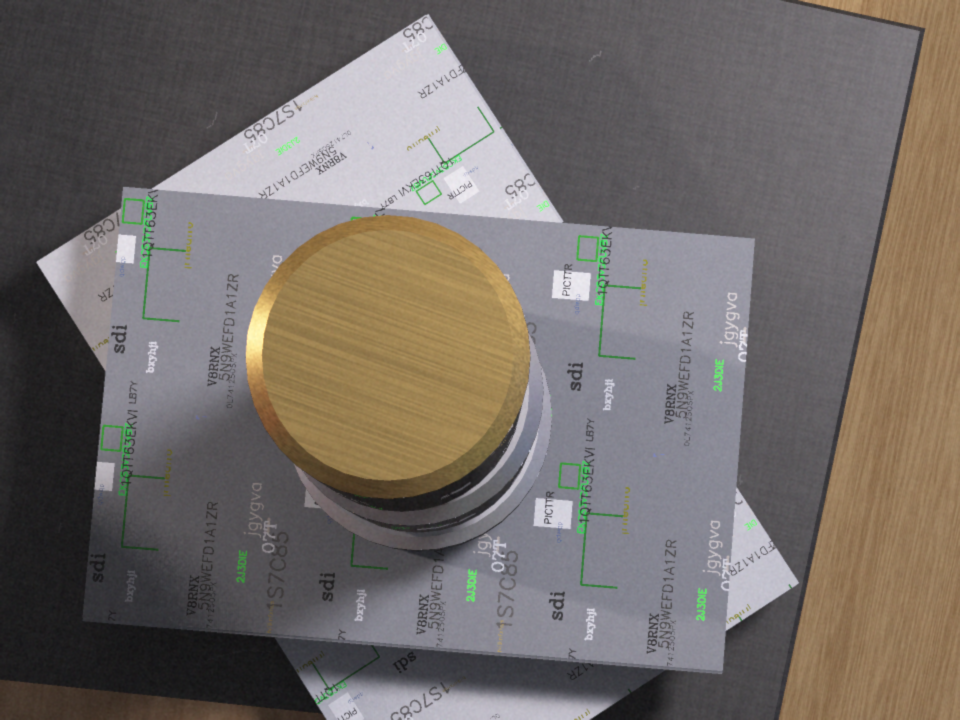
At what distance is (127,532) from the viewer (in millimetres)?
879

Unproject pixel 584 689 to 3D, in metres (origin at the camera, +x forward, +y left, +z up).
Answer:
(0.902, -0.035, -0.111)

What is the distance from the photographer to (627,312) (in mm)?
886

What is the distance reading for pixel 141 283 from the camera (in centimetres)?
88.6

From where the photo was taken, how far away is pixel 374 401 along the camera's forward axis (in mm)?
615

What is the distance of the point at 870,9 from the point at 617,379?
823 millimetres

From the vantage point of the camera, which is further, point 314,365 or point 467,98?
point 467,98

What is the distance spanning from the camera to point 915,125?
164.6cm

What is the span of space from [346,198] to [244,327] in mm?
63

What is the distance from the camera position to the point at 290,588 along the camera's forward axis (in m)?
0.88

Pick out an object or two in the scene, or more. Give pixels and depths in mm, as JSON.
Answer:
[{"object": "book", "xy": [517, 588], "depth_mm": 878}]

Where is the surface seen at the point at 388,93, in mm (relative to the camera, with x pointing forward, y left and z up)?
(919, 31, 92)

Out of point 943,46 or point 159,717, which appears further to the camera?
point 943,46

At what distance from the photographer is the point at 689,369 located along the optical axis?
0.88 metres

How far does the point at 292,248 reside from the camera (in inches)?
34.93

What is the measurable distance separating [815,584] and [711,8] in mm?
728

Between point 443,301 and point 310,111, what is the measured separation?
31.4 cm

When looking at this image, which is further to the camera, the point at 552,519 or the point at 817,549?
the point at 817,549
